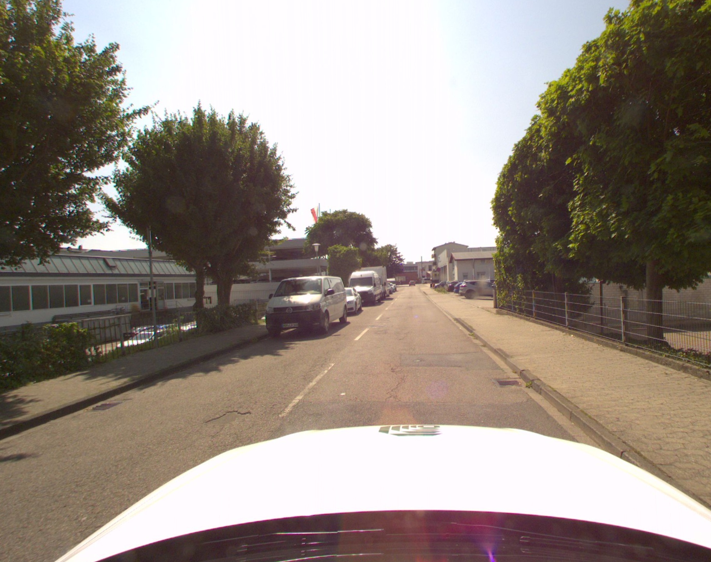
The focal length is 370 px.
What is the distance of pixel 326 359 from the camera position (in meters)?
7.77

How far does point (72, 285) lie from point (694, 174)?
43819 mm

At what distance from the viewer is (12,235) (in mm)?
7566

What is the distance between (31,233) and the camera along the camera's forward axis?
26.5ft

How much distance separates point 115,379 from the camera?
7.19 metres

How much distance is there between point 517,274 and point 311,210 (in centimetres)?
4705

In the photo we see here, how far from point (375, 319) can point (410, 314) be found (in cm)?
242

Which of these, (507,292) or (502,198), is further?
(507,292)

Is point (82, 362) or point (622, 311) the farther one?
point (82, 362)

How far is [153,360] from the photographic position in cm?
894

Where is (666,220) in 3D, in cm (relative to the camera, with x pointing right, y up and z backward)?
(485, 93, -523)

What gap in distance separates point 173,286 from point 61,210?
41657 millimetres

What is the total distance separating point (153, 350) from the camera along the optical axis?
1027 cm

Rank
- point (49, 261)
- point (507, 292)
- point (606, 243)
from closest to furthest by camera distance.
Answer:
point (606, 243) → point (49, 261) → point (507, 292)

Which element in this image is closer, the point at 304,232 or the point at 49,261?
the point at 49,261

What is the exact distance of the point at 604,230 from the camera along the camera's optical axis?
6702 mm

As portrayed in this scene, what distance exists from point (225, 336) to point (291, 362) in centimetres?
559

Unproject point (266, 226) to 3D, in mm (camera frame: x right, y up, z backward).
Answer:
(-3370, 2099, -15353)

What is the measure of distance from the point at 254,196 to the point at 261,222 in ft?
7.05

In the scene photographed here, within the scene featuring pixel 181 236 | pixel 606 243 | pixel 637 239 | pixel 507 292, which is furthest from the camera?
pixel 507 292

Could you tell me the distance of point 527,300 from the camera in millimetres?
12089

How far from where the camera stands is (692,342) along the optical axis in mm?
4605

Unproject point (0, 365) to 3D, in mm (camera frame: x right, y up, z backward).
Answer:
(-5783, -1386, -7049)
